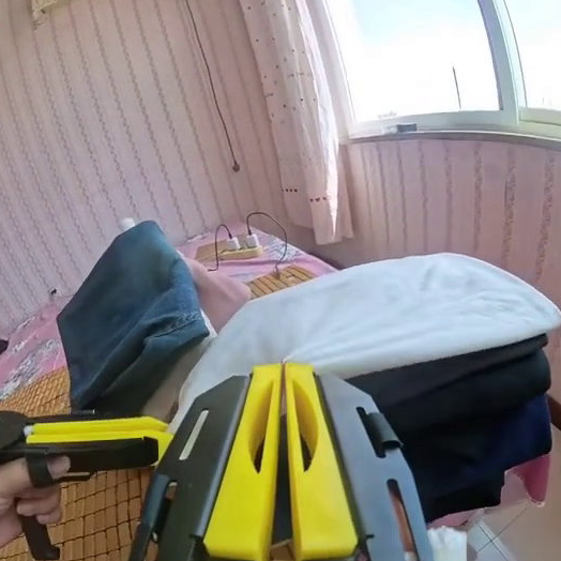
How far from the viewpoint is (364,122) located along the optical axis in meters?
1.67

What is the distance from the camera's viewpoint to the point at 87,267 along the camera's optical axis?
187.0 centimetres

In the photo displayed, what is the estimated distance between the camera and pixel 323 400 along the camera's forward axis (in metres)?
0.09

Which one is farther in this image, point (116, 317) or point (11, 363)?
point (11, 363)

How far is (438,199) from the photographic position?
1293 millimetres

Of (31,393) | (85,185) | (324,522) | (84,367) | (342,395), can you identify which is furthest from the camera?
(85,185)

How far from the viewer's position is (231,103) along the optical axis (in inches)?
76.54

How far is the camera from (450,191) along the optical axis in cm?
120.1

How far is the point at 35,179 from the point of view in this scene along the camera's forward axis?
158.1 cm

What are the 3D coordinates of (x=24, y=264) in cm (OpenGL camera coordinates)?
(-176.0, 23.1, -168.3)

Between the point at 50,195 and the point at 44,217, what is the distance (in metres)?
0.15

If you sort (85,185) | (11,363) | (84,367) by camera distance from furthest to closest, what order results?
(85,185) > (11,363) > (84,367)

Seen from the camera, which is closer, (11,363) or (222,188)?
(11,363)

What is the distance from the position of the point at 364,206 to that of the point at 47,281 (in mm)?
2183

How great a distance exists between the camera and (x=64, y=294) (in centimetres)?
182.1

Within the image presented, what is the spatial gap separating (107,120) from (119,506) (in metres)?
2.10

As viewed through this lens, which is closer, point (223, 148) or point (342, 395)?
point (342, 395)

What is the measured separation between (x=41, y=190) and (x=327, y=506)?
2.32 m

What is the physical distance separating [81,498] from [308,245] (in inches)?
83.74

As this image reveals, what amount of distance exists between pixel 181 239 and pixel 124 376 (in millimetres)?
1814

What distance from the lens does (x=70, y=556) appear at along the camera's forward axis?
27.2 centimetres

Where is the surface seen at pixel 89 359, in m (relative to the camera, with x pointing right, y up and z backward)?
(-0.320, -0.113, -0.431)

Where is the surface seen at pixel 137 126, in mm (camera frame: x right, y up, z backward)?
(-892, 1040, -1760)
